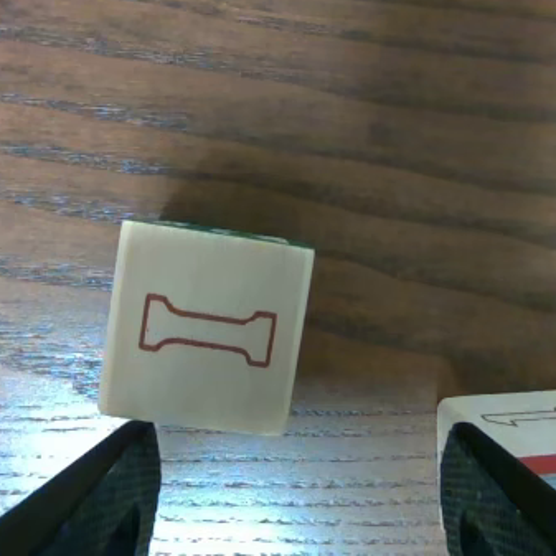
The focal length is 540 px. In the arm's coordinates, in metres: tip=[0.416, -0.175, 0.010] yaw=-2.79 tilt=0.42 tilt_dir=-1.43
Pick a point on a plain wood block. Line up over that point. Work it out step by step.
Plain wood block: pixel (210, 284)
Spot straight below the gripper: (283, 414)
Error right in the image ≈ -0.013 m
Error up in the image ≈ 0.030 m
Image right, in the arm's axes = (cos(yaw), sin(yaw)) = (cos(-2.79), sin(-2.79)) = (-0.939, -0.344)
Image up, in the arm's axes = (-sin(yaw), cos(yaw)) = (0.344, -0.939)
Move = error right × image right + error up × image up = -0.013 × (-0.939, -0.344) + 0.030 × (0.344, -0.939) = (0.023, -0.024) m
Goal = tip + move = (0.416, -0.175) + (0.023, -0.024) = (0.439, -0.199) m
Length of the move = √(0.023² + (-0.024)²) = 0.033 m
Already lined up (within 0.02 m)? 0.033 ≥ 0.02, so no
